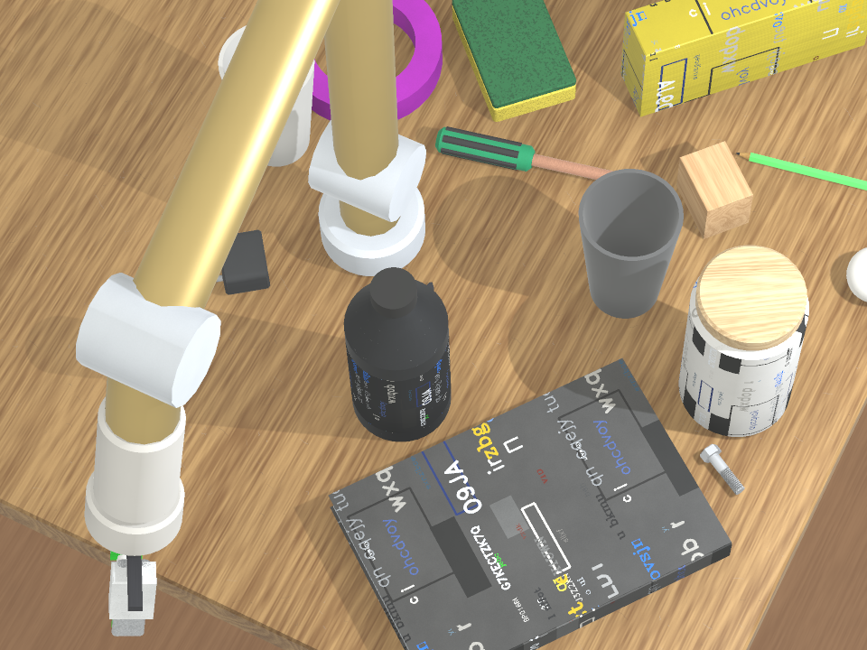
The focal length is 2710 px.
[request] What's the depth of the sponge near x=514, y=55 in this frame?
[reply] 6.4 ft
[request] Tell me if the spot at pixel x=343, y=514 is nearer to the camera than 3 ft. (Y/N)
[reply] N
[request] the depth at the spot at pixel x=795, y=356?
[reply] 5.8 ft
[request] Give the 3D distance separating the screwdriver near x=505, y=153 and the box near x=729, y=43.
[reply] 0.6 ft
